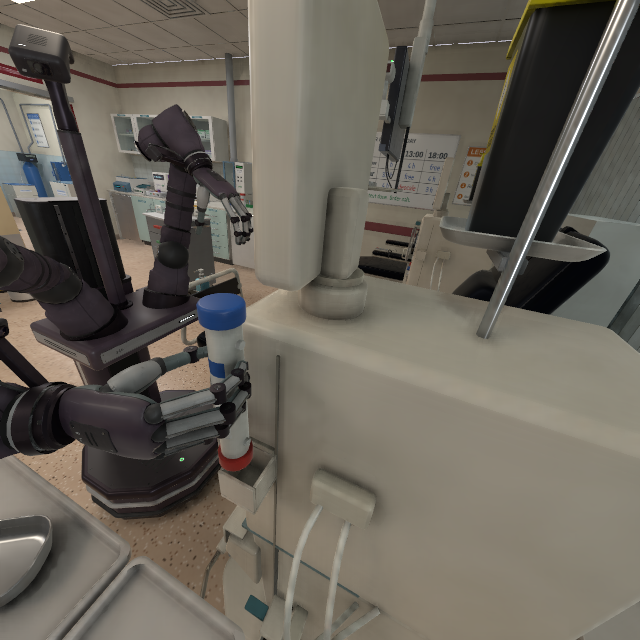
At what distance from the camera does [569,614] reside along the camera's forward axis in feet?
1.15

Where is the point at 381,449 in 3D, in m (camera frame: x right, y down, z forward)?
(0.084, 0.178, 0.367)

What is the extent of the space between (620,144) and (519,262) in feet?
7.96

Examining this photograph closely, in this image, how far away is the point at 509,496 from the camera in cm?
31.4

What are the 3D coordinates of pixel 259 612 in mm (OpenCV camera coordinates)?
(-158, 766, 699)

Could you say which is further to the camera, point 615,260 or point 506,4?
point 506,4

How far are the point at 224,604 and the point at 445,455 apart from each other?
3.577ft

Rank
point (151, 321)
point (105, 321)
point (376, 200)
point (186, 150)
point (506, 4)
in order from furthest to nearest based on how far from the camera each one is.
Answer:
1. point (376, 200)
2. point (506, 4)
3. point (151, 321)
4. point (105, 321)
5. point (186, 150)

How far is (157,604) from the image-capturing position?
1.254 ft

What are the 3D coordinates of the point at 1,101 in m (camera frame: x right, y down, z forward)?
(-6.707, -4.601, 5.620)

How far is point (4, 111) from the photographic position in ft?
18.80

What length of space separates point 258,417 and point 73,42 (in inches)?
244.53

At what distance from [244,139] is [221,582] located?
496.7cm

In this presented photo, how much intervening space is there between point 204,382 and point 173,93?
4.93 metres

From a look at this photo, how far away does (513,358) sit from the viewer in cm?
34.5

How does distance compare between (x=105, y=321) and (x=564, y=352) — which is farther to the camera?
(x=105, y=321)

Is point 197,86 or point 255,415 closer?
point 255,415

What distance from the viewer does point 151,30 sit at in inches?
125.73

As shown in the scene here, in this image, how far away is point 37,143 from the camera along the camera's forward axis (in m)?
6.05

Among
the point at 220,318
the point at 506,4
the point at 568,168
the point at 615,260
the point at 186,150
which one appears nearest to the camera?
the point at 220,318

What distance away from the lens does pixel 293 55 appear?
21.9 centimetres

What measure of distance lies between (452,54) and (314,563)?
4313 mm

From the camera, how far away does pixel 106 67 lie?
4.46 m
